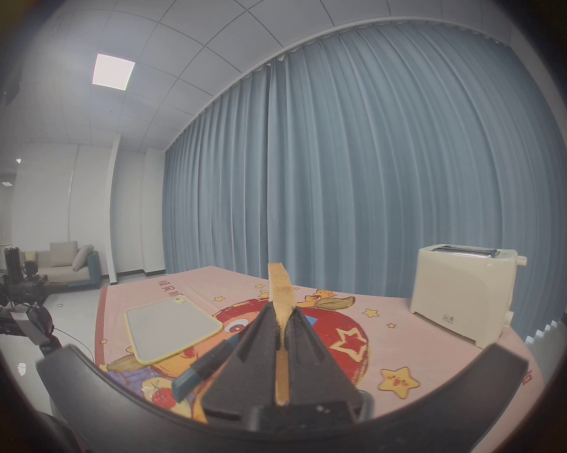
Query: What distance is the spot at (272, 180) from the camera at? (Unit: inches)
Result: Roughly 45.7 inches.
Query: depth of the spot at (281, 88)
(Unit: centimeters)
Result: 113.5 centimeters, roughly.
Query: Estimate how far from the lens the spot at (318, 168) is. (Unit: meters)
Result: It's roughly 0.969 meters from the lens.
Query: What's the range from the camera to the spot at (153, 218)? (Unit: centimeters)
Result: About 272.5 centimeters.
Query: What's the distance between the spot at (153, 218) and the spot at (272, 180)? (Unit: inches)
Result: Roughly 124.7 inches in a straight line.
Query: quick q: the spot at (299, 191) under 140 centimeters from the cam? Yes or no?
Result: yes
